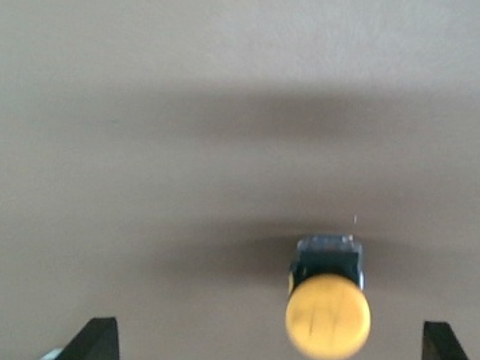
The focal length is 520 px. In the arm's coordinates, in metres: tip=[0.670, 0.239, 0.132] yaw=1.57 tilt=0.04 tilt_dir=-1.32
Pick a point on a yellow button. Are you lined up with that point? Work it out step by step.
Yellow button: at (328, 312)
Going straight down, the gripper lands at: (298, 220)
Gap right in the picture ≈ 0.017 m
Gap up in the picture ≈ -0.023 m
Picture right, in the arm's axes = (cos(yaw), sin(yaw)) = (cos(1.57), sin(1.57)) = (0.001, 1.000)
Picture up, in the arm's axes = (-sin(yaw), cos(yaw)) = (-1.000, 0.001)
Move = gap right × picture right + gap up × picture up = 0.017 × (0.001, 1.000) + (-0.023) × (-1.000, 0.001) = (0.023, 0.017) m
Target = tip + move = (0.670, 0.239) + (0.023, 0.017) = (0.693, 0.256) m
Distance to move = √(0.023² + 0.017²) = 0.029 m
Lined up (within 0.02 m)? 0.029 ≥ 0.02, so no
